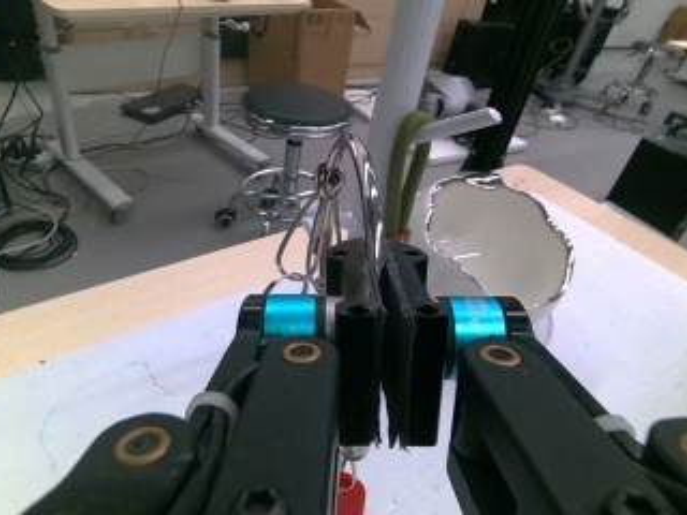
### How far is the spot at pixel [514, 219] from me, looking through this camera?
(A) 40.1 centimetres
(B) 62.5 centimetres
(A)

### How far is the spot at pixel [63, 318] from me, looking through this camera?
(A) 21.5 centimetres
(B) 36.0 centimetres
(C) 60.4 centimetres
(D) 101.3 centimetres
(B)

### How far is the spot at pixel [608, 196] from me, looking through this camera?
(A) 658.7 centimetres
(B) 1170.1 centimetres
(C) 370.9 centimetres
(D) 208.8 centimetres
(D)

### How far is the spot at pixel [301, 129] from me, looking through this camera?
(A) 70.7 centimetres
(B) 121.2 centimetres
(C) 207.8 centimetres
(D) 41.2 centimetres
(B)

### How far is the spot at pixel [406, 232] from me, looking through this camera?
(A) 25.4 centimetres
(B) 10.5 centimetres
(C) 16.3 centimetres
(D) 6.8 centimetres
(A)

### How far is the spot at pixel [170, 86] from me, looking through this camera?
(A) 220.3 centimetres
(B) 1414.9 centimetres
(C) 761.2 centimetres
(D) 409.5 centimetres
(A)

